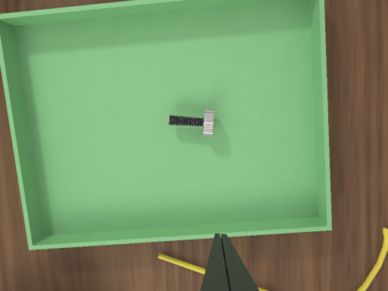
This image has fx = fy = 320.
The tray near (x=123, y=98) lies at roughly 9.4 inches from the camera.
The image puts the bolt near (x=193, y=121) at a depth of 8.9 inches.
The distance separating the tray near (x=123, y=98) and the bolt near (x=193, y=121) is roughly 2.2 inches.
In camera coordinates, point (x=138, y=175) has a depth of 9.7 inches.
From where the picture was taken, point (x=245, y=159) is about 9.5 inches away.
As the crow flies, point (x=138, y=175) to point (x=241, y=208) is 3.2 inches.
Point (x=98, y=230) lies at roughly 9.9 inches from the camera.
